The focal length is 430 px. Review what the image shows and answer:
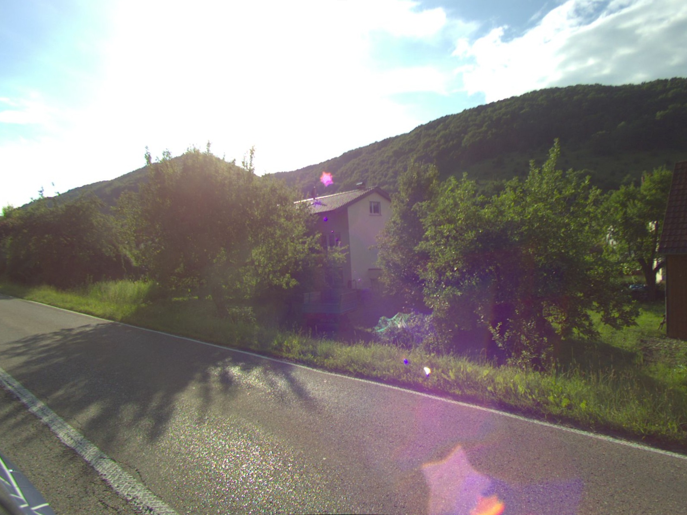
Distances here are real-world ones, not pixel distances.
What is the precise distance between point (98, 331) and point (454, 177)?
8.15 meters

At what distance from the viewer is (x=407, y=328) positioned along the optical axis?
1522 centimetres

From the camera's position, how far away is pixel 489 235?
24.4 feet

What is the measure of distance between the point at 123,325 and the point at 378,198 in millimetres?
27677

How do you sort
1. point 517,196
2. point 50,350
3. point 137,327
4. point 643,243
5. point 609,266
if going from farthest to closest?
point 643,243 → point 137,327 → point 517,196 → point 609,266 → point 50,350

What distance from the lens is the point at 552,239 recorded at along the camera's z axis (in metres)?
7.16

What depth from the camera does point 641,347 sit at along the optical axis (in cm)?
1653

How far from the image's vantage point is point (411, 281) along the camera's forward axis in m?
19.3

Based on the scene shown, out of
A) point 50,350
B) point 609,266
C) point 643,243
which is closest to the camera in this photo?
point 50,350

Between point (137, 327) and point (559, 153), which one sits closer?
point (559, 153)

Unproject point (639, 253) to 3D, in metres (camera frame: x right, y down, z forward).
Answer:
(19.01, -0.26, 27.49)

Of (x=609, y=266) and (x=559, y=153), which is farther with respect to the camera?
(x=559, y=153)

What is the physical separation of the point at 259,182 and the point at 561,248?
1135cm

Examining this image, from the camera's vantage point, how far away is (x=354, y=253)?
33.6 meters

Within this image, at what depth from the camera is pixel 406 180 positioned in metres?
22.5

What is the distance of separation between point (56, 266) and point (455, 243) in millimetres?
31294

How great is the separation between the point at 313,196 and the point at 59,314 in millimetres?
28087

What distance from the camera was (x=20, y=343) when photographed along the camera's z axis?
8017 millimetres

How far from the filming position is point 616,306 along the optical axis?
7790mm

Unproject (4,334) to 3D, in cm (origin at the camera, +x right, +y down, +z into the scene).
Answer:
(-722, 159, 914)

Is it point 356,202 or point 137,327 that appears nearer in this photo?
point 137,327

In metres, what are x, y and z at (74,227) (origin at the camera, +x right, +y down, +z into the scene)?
(-18.34, -2.01, 29.26)

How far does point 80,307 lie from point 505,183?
13.5 m
